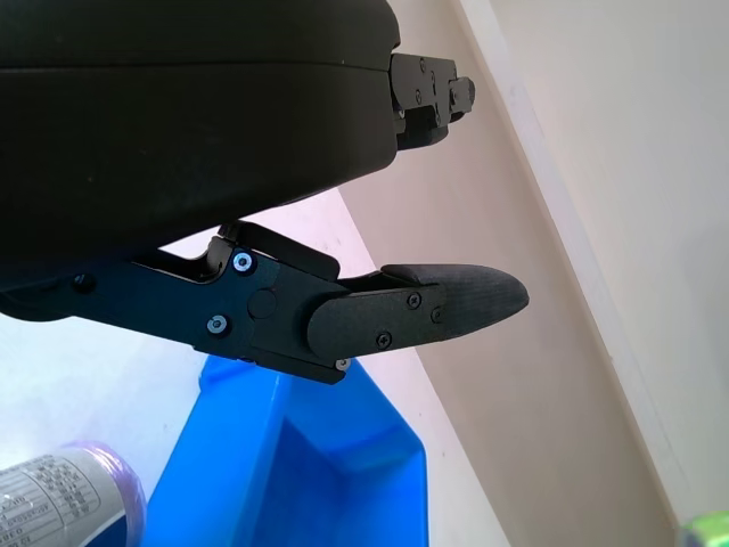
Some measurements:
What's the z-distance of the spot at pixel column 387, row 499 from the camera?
30.6 cm

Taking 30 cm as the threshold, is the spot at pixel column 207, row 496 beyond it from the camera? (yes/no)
No

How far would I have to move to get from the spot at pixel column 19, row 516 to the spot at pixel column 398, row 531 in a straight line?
21.8 cm

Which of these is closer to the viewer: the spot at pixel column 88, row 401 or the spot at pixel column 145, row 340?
The spot at pixel column 88, row 401

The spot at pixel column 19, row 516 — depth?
13.6 cm

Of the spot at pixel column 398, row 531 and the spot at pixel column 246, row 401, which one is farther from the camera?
The spot at pixel column 398, row 531

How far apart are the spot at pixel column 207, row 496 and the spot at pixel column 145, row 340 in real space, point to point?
9.0 cm

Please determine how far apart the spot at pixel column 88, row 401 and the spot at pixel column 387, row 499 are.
20.2 cm

